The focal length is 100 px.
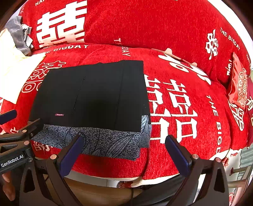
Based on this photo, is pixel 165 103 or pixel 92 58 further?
pixel 92 58

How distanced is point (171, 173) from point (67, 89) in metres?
0.310

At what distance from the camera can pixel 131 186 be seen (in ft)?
0.673

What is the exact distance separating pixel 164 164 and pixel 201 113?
0.213 m

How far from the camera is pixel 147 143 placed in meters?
0.143

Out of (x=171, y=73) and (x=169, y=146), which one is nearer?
(x=169, y=146)

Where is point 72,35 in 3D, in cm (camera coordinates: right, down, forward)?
(-27.8, -38.8, 35.4)

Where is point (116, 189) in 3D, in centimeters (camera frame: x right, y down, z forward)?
(-2.1, 22.4, 20.0)

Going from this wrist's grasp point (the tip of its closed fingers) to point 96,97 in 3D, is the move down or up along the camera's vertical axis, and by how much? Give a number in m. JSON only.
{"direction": "up", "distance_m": 0.055}

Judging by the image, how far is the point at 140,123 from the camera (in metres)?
0.148

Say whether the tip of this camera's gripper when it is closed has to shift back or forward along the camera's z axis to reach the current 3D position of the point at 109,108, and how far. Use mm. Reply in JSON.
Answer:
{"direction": "forward", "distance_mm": 28}

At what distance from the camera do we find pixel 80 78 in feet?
0.619

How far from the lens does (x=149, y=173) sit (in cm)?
17.5

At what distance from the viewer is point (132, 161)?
0.621 ft

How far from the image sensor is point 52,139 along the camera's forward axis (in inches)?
5.17

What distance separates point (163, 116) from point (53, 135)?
246 mm

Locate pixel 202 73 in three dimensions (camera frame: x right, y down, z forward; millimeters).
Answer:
(479, -216, 429)

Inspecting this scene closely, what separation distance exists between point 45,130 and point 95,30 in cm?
47.3

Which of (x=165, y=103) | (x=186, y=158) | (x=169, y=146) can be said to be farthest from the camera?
(x=165, y=103)

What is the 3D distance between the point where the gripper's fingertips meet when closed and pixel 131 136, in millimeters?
12

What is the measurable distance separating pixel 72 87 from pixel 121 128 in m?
0.134

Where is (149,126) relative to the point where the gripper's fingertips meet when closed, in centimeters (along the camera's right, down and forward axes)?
(4.0, -0.8, 2.4)

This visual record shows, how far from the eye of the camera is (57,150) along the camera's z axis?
18.8 centimetres

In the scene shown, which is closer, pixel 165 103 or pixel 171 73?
pixel 165 103

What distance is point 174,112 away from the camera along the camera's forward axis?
0.240 m

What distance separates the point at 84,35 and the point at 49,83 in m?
0.365

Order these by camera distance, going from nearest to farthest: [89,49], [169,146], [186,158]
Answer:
[186,158] < [169,146] < [89,49]
